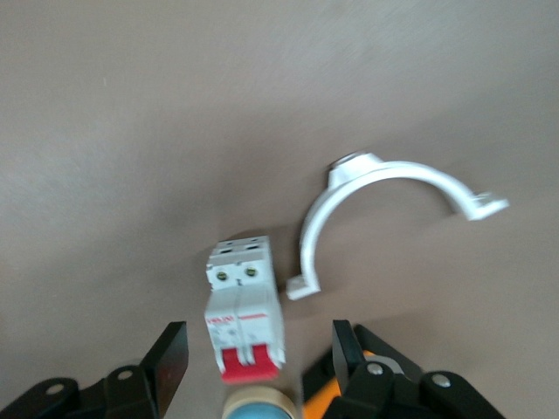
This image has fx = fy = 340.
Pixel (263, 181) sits 22.7 cm from the camera.
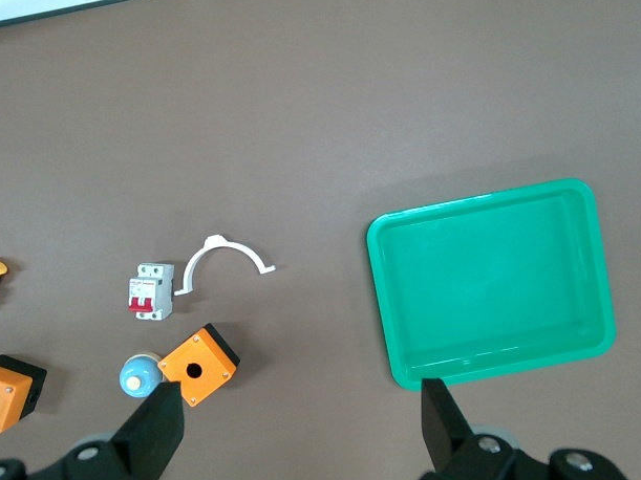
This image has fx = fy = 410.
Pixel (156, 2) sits 59.6 cm from the camera.
